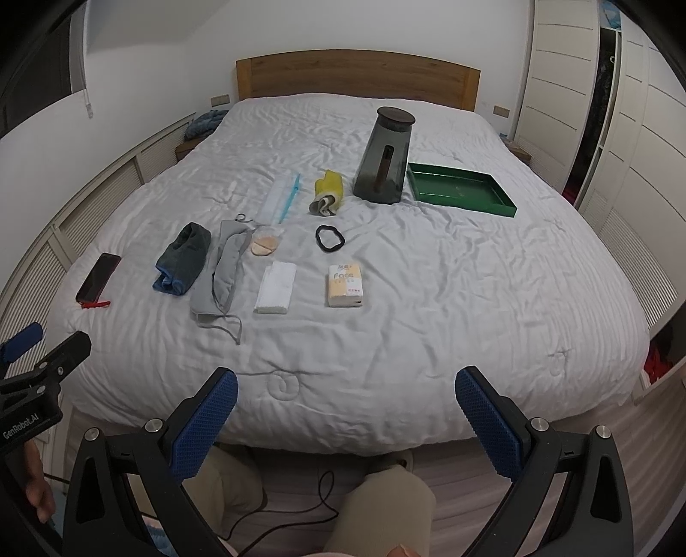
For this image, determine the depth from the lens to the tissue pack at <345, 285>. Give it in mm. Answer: 463 mm
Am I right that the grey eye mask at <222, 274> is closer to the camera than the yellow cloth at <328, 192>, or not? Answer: yep
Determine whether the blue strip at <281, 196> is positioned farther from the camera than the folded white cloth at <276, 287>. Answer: yep
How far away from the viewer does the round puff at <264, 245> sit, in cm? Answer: 54.0 cm
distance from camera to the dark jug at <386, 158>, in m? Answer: 0.591 m
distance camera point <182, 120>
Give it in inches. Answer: 60.6 in
